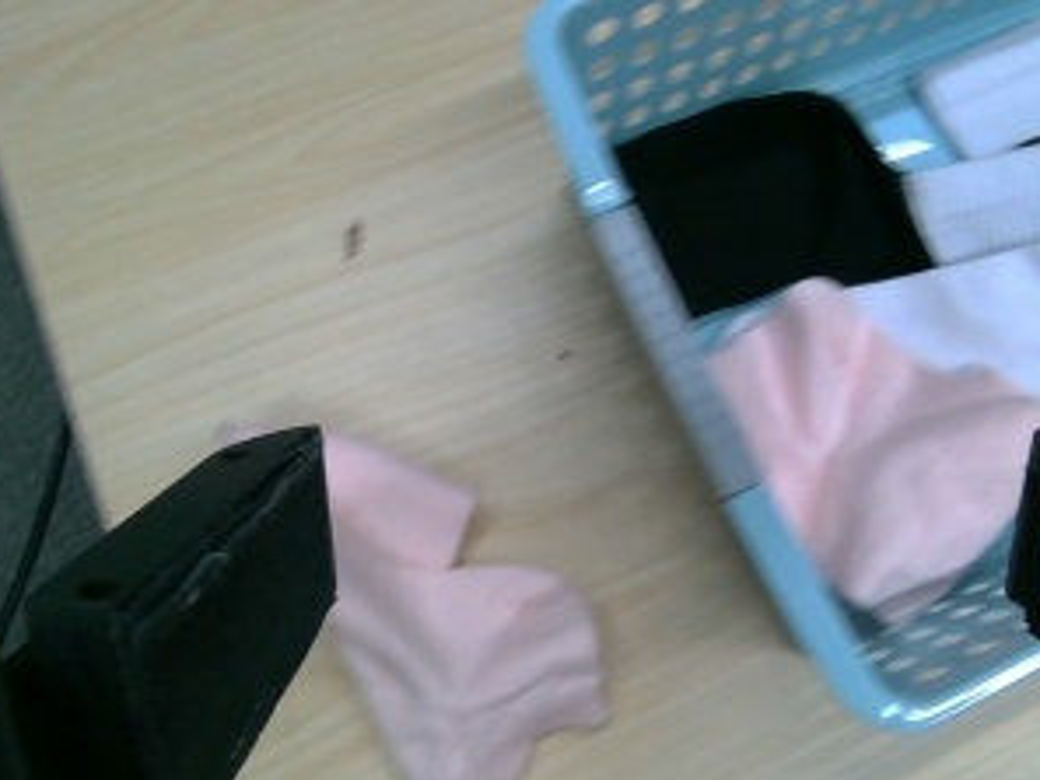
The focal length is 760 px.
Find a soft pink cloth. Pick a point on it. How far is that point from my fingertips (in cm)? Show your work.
Where the fingertips would meet: at (670, 470), depth ~ 11.4 cm
Soft pink cloth: at (467, 645), depth ~ 25.1 cm
Forward = object depth - fingertip depth = 25.1 - 11.4 = 13.7 cm
Right of the fingertips ~ -5.5 cm
Down from the fingertips ~ 6.7 cm
Distance = sqrt(forward**2 + right**2 + down**2) = sqrt(13.7**2 + (-5.5)**2 + 6.7**2) = 16.2 cm
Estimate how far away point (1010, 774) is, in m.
0.250
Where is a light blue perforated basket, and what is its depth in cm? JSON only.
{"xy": [639, 61], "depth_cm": 24.3}
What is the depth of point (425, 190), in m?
0.285
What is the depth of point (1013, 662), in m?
0.179
